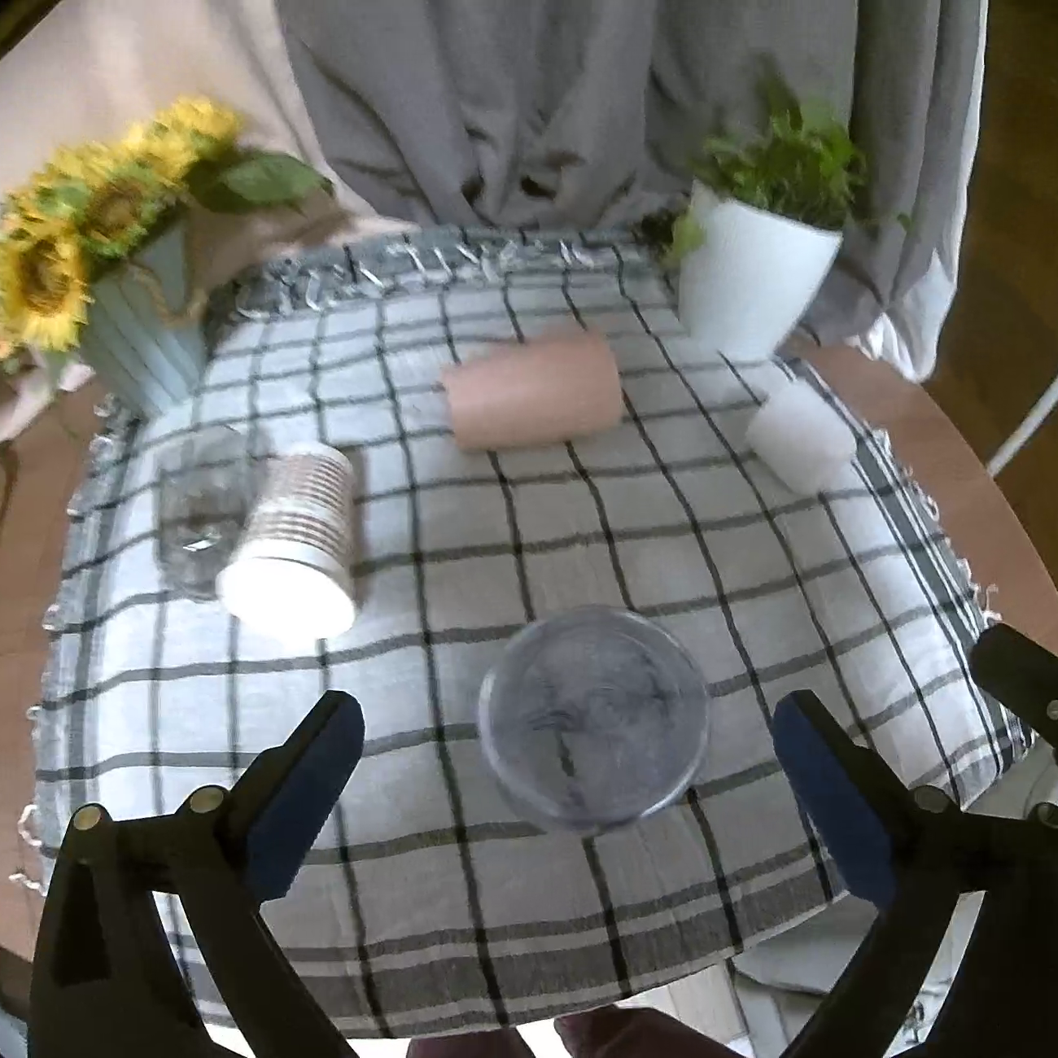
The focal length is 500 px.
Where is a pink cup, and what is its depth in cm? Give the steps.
Pixel: (534, 391)
Edge pixels: (447, 411), (618, 373)
Size in the image = √((618 − 447)² + (411 − 373)²) = 175 px
Real size ≈ 10.8 cm
Distance = focal length × real size ÷ size in the image = 500 × 10.8 ÷ 175 = 30.9 cm
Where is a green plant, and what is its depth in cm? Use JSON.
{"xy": [754, 269], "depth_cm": 34.6}
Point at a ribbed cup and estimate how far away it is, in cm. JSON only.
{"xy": [298, 538], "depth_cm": 21.3}
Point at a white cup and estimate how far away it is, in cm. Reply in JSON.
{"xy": [802, 432], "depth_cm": 30.9}
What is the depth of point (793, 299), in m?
0.374
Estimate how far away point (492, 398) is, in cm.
29.4
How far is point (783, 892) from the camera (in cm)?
20.1
